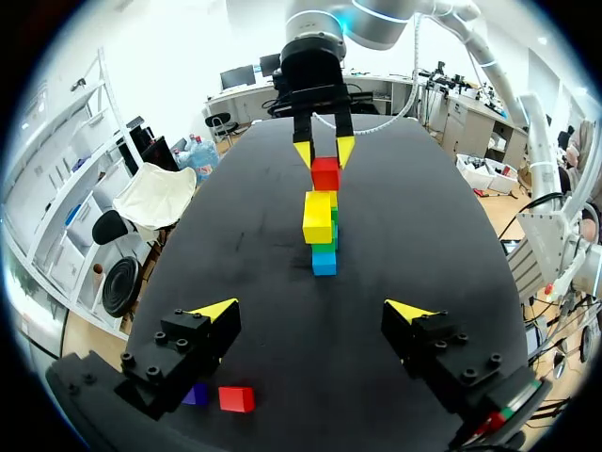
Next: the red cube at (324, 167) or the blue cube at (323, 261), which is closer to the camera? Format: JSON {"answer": "red cube"}
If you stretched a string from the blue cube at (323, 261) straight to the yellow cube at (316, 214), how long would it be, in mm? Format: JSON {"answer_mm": 64}
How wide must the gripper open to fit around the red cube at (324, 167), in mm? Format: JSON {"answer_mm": 32}
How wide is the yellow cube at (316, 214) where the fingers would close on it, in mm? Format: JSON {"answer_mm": 30}
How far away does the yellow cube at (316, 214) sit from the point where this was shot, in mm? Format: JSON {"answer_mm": 224}
